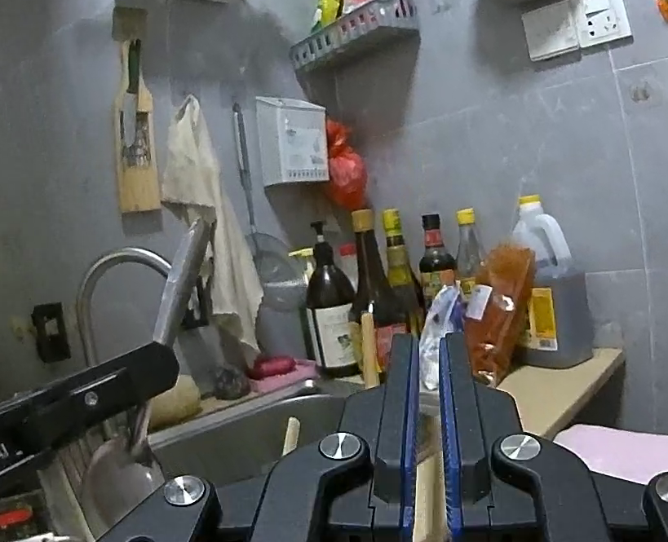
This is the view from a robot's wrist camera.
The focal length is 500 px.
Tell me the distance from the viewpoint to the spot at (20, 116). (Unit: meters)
about 0.615 m
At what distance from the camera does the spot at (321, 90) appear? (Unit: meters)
about 1.000 m
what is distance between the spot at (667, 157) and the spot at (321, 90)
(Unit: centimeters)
about 69.0 cm
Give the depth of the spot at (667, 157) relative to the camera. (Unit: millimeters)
about 566 mm
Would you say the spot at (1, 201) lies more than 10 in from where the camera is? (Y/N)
Y
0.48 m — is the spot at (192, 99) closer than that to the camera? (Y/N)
N
